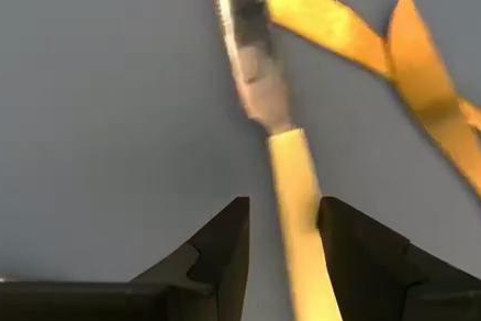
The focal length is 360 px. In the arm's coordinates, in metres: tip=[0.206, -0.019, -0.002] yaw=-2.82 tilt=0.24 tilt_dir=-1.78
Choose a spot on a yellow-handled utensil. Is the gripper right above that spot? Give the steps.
Yellow-handled utensil: at (294, 234)
Where the gripper would land: (279, 204)
Offset right in the image ≈ 0.005 m
Offset up in the image ≈ -0.010 m
Image right, in the arm's axes = (cos(yaw), sin(yaw)) = (cos(-2.82), sin(-2.82)) = (-0.949, -0.316)
Image up, in the arm's axes = (-sin(yaw), cos(yaw)) = (0.316, -0.949)
Move = offset right × image right + offset up × image up = 0.005 × (-0.949, -0.316) + (-0.010) × (0.316, -0.949) = (-0.008, 0.008) m
New position = tip + move = (0.206, -0.019) + (-0.008, 0.008) = (0.198, -0.011) m
Length of the move = √((-0.008)² + 0.008²) = 0.011 m
Lined up (within 0.02 m)? 0.011 < 0.02, so yes
